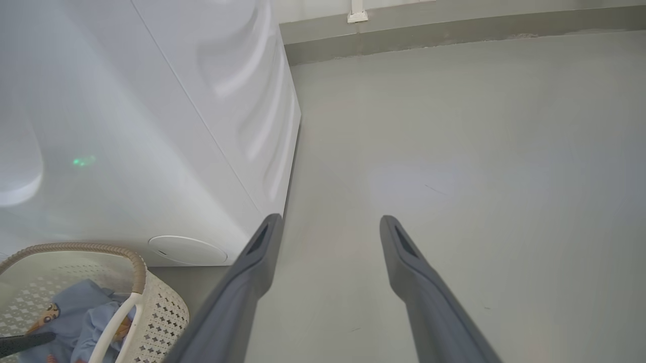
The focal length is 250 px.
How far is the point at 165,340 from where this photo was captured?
11.72 inches

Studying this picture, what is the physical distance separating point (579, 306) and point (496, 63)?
0.628 metres

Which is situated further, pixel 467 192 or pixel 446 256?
pixel 467 192

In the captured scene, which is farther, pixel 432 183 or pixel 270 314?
pixel 432 183

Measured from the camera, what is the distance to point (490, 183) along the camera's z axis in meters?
0.423

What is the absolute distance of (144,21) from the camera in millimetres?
165

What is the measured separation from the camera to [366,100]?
0.655m

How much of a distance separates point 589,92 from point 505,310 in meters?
0.563

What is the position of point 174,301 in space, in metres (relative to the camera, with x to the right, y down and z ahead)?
(-0.196, 0.161, 0.322)

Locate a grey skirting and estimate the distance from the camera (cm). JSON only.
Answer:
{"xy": [453, 31], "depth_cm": 74.1}

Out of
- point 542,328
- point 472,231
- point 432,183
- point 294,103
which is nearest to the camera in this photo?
point 542,328

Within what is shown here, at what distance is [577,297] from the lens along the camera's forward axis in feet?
0.957

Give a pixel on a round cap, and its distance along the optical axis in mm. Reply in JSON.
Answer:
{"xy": [186, 248], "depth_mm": 343}

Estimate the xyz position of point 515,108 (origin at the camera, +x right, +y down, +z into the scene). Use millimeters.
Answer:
(426, -160, 536)

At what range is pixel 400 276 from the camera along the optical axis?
82 mm

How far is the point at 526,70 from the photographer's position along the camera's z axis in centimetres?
61.8

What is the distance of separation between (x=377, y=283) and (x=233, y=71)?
13.18 inches

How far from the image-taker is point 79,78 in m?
0.150

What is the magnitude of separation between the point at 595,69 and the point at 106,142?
95.8cm
